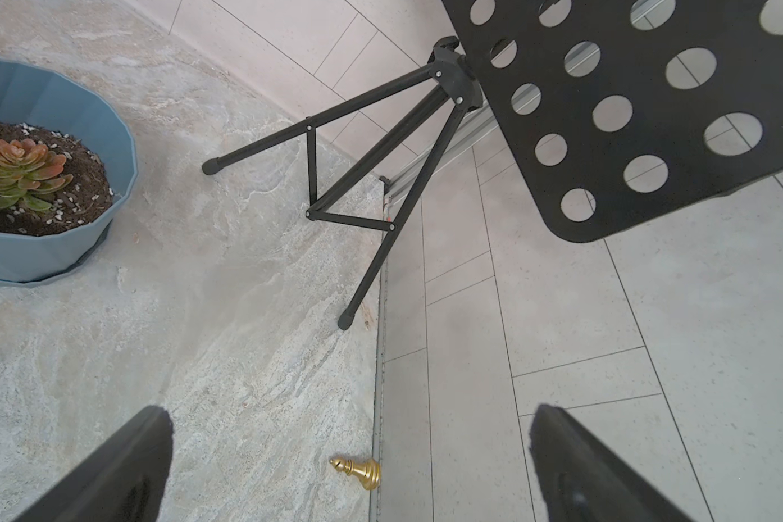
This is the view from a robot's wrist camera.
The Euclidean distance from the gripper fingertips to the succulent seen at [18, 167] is 0.325 meters.
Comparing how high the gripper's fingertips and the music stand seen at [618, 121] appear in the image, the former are lower.
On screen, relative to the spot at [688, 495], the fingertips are higher.
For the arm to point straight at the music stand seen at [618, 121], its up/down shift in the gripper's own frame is 0.024 meters up.
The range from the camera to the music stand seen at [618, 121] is 0.254 meters.
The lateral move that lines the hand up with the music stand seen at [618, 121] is 0.180 meters to the right.
